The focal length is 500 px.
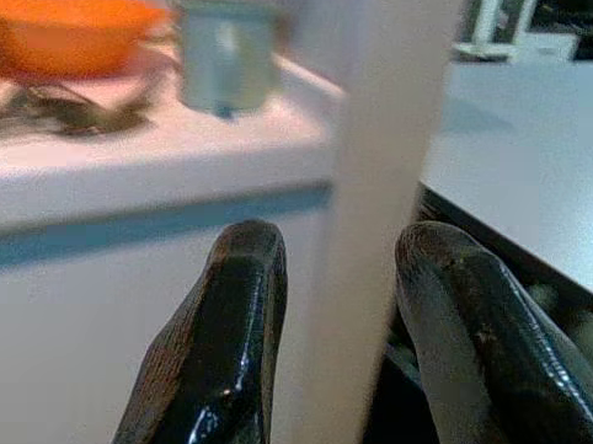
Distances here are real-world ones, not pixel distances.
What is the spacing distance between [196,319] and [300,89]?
1.099 ft

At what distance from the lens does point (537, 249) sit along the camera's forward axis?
0.411m

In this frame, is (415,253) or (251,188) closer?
(415,253)

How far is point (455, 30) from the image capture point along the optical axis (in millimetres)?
360

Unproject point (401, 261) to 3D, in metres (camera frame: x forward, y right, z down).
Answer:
(0.100, 0.021, 0.008)

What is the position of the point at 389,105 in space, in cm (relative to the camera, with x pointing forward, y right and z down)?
(37.2, 7.0, -8.9)

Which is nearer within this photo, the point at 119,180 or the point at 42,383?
the point at 119,180

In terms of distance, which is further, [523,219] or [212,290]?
[523,219]

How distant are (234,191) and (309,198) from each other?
6.9cm

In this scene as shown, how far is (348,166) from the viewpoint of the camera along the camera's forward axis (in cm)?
38.8

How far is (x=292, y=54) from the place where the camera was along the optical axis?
0.402 metres

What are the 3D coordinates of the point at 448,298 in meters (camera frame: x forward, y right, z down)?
(0.073, 0.022, 0.011)

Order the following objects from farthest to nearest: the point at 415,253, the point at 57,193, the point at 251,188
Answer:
the point at 251,188 → the point at 57,193 → the point at 415,253

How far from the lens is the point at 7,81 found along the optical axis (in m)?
0.397

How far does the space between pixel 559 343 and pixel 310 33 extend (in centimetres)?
34.9

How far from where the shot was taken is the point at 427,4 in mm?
339

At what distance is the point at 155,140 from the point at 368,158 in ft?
0.535

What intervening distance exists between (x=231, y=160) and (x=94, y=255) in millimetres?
112

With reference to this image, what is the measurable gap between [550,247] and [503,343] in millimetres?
399

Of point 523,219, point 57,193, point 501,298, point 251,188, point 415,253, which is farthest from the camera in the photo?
point 523,219

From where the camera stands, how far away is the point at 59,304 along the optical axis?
34.5 centimetres

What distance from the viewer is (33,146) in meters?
0.303

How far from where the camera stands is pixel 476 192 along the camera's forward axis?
495 mm
